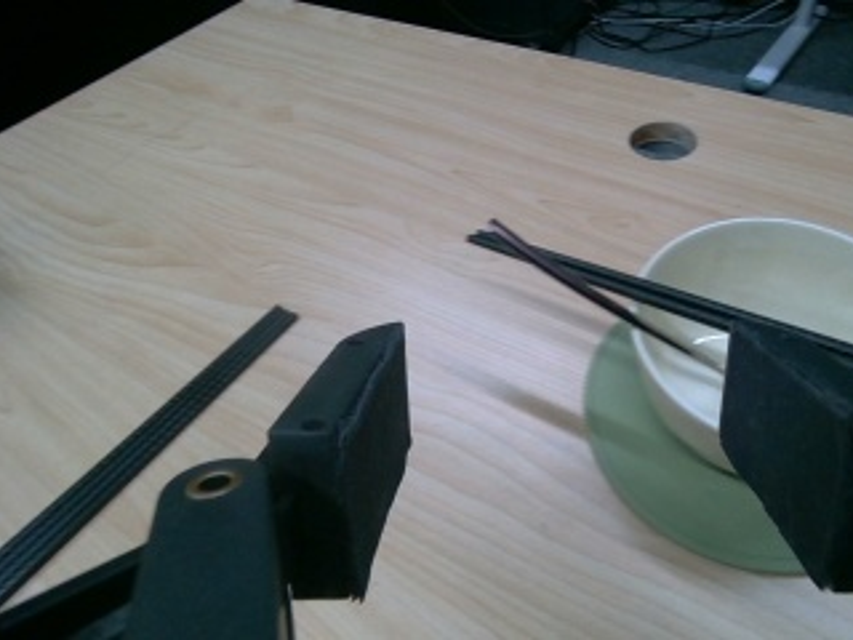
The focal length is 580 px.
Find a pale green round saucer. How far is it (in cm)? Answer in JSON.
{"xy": [691, 500], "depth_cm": 25.5}
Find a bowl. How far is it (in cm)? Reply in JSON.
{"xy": [790, 270], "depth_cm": 27.6}
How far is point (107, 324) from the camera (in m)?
0.364
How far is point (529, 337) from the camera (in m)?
0.327
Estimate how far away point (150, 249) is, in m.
0.406
